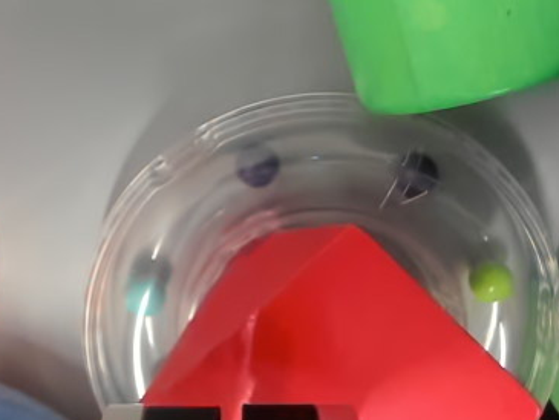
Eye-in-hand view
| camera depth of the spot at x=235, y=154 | 13.4 centimetres |
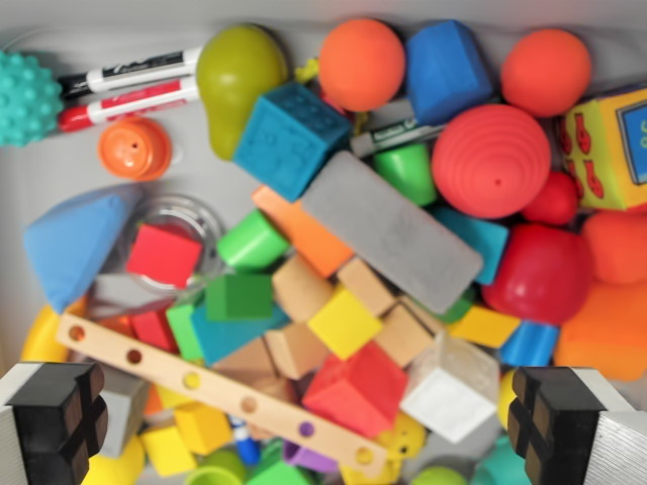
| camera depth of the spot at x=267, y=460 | 46.2 centimetres |
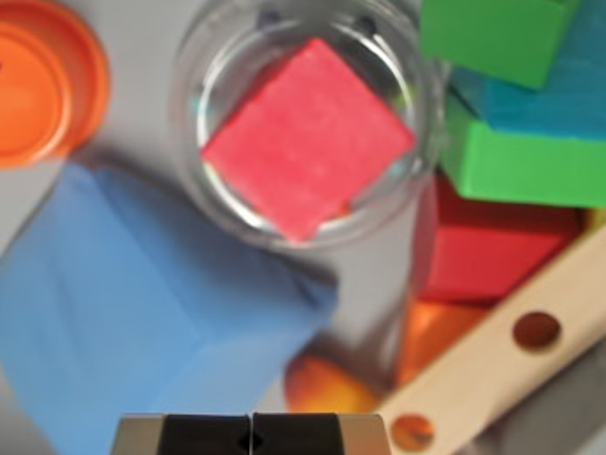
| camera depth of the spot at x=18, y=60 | 24.0 centimetres |
